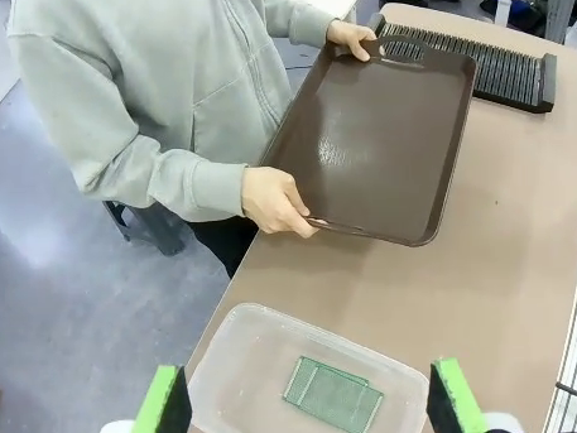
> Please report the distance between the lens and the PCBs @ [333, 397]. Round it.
Maybe 0.68 m.
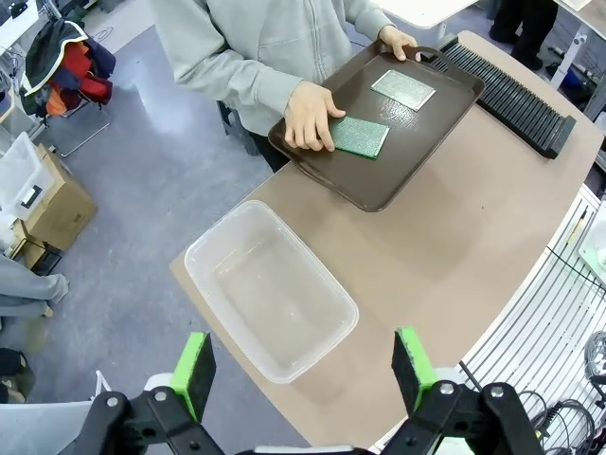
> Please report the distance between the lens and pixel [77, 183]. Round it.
Maybe 1.88 m.
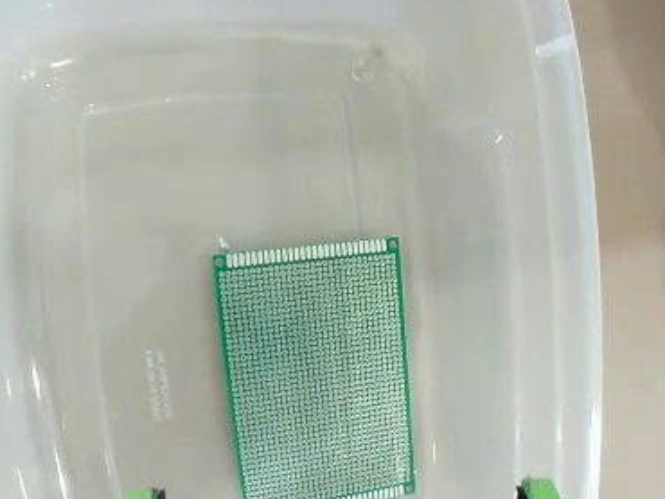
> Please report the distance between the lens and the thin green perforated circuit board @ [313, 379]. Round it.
Maybe 0.27 m.
